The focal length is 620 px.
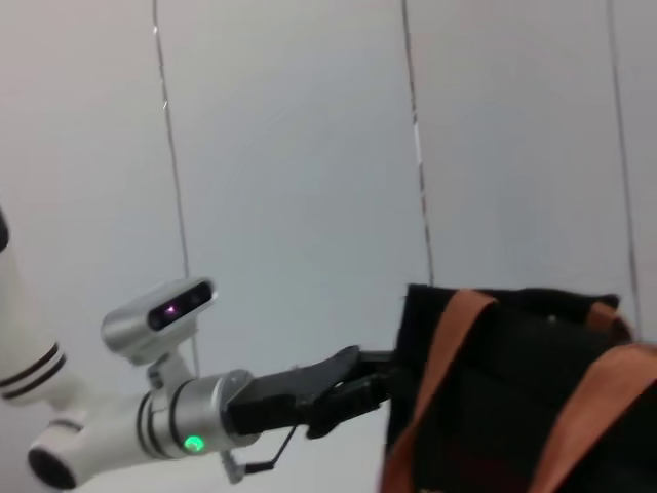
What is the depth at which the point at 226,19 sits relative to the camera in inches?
36.00

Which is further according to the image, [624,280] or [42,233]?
[42,233]

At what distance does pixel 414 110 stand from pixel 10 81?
1.936ft

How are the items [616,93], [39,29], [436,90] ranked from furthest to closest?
[436,90] → [39,29] → [616,93]

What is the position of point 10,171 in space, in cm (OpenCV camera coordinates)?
(-42.5, -10.1, 82.2)

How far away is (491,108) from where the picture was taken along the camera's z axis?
0.875m

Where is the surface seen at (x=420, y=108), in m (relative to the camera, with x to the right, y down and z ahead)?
(0.139, -0.229, 1.022)

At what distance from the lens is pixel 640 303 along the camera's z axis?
69.0 centimetres

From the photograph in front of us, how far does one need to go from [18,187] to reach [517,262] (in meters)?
0.678

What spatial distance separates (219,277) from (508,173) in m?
0.439

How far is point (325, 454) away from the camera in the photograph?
29.29 inches

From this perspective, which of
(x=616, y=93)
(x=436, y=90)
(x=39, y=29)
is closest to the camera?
(x=616, y=93)

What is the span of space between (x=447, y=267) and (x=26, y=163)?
641 mm

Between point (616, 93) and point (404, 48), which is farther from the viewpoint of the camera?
point (404, 48)

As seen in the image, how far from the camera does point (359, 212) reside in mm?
992

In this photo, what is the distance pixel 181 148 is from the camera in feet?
2.936

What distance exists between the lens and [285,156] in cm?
94.9

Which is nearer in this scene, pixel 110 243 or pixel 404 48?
pixel 110 243

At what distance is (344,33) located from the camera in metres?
0.979

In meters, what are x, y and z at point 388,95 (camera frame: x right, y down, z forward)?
(0.086, -0.248, 1.008)

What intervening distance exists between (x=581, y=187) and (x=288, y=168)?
42.1 cm

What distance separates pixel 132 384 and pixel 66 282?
0.166 meters

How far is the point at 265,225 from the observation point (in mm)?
937
